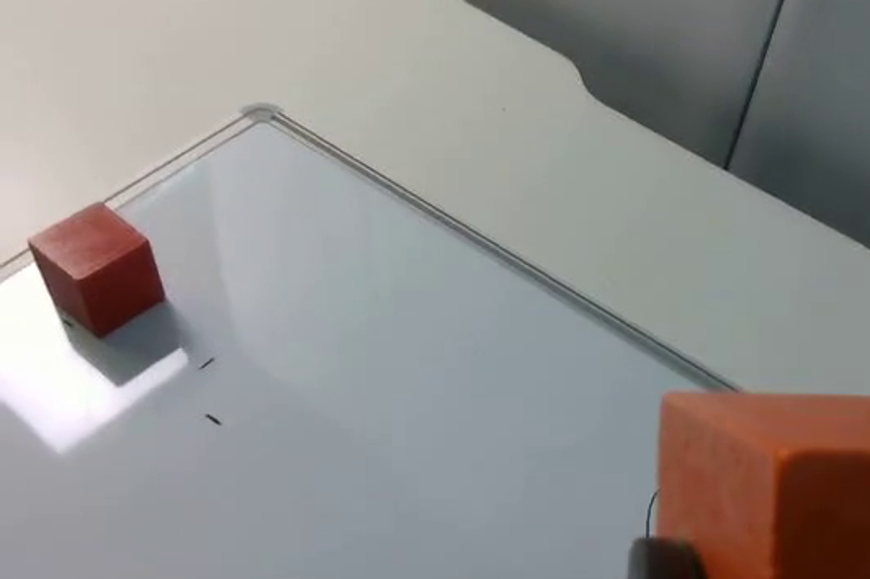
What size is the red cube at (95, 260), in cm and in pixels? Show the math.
Actual size ≈ 6.9 cm
Edges: (70, 216), (128, 320)
Apparent size = sqrt((128 - 70)^2 + (320 - 216)^2) = 119 px
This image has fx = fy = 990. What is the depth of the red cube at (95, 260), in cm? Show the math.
Depth = focal length * actual size / apparent size = 990 * 6.9 / 119 = 57.4 cm
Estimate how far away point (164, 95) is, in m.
0.758
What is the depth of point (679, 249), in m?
0.717
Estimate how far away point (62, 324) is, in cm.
60.5
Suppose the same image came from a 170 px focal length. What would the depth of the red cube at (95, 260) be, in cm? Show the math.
Depth = focal length * actual size / apparent size = 170 * 6.9 / 119 = 9.9 cm
